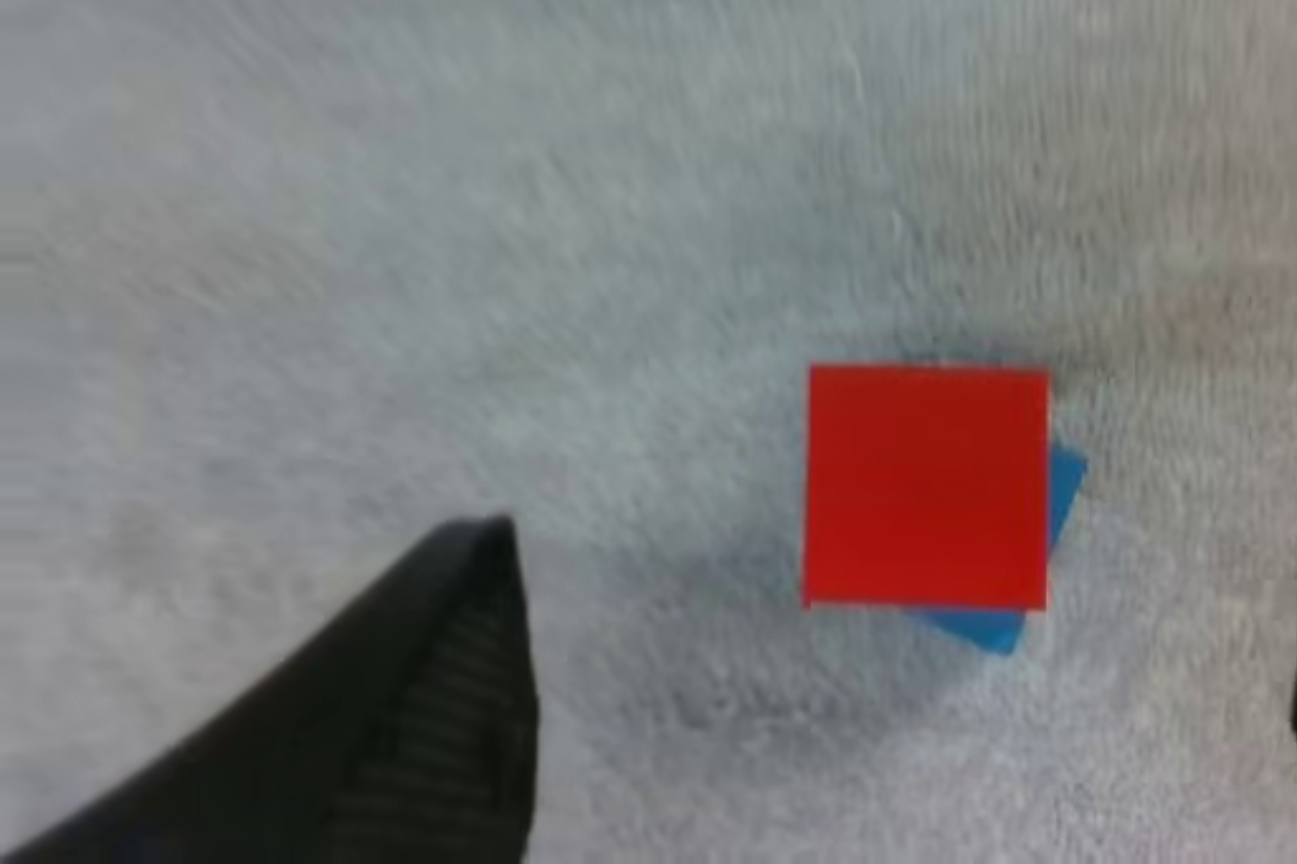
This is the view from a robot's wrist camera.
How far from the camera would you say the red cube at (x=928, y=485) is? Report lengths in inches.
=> roughly 9.8 in
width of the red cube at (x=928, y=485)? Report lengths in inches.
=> roughly 1.5 in
